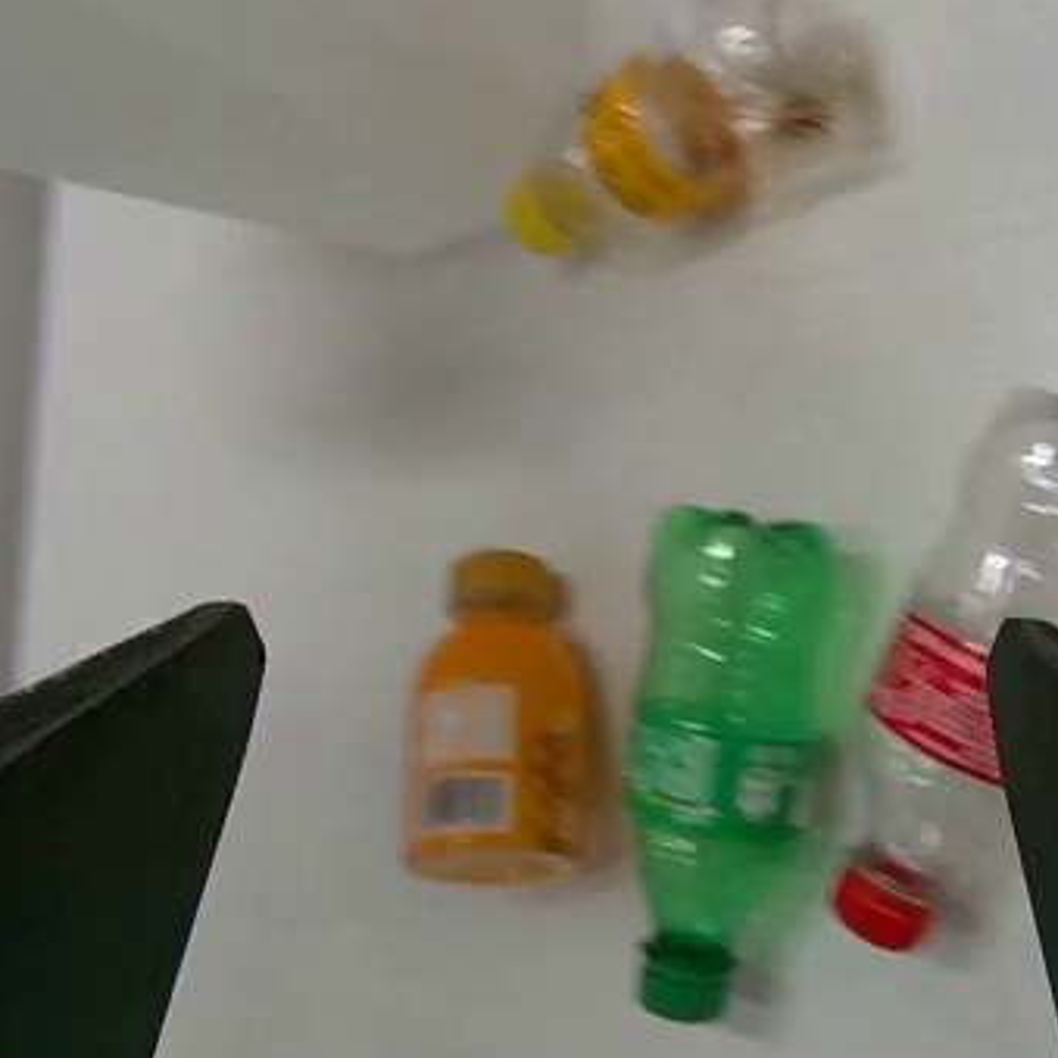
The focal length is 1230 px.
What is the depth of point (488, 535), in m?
0.523
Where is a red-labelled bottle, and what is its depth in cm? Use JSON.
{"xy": [937, 694], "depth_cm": 31.9}
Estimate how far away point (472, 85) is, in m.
0.466
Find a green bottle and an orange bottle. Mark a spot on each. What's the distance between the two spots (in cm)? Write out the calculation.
Green bottle: pixel (731, 694), depth ≈ 37.4 cm
Orange bottle: pixel (497, 744), depth ≈ 40.5 cm
Gap across the image ≈ 7.9 cm
Depth gap = 40.5 − 37.4 = 3.1 cm
Distance = √(gap across the image² + depth gap²) = √(7.9² + 3.1²) = 8.5 cm
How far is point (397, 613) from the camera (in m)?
0.555
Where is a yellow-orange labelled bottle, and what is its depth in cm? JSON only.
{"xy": [678, 129], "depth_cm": 42.0}
